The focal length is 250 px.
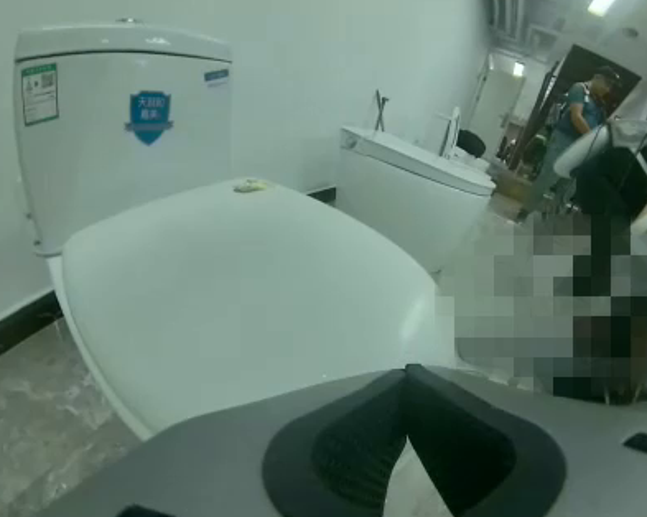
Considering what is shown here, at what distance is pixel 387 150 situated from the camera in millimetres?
851

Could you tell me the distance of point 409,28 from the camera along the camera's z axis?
4.052 ft

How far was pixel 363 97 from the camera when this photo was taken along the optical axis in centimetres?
131.0

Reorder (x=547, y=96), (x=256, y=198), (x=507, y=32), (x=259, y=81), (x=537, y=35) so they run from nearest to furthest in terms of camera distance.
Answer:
(x=256, y=198) → (x=259, y=81) → (x=537, y=35) → (x=507, y=32) → (x=547, y=96)

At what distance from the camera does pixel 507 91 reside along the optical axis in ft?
10.614

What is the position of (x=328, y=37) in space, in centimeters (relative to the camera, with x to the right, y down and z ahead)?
(-4.3, -96.8, 89.7)

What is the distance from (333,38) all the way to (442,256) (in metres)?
1.101

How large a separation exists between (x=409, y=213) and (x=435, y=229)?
12.2cm

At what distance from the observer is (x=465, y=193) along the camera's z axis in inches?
29.78

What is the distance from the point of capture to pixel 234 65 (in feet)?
2.341

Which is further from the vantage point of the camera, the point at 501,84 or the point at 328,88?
the point at 501,84

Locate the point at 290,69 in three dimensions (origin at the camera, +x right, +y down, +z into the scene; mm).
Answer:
(-172, -739, 876)

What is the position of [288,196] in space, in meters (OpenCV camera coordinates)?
(-0.052, -0.089, 0.369)

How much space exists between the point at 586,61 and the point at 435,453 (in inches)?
207.16

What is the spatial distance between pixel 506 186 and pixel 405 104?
7.848 feet

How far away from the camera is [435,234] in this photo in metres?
0.893

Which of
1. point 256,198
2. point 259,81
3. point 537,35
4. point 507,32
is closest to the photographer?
point 256,198

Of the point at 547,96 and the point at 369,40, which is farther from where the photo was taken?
the point at 547,96

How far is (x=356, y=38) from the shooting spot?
100.8 cm

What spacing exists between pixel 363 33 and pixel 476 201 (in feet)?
3.487

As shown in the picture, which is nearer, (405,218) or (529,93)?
(405,218)

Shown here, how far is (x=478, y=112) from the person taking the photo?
375.9 centimetres

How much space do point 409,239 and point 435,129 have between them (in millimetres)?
1157
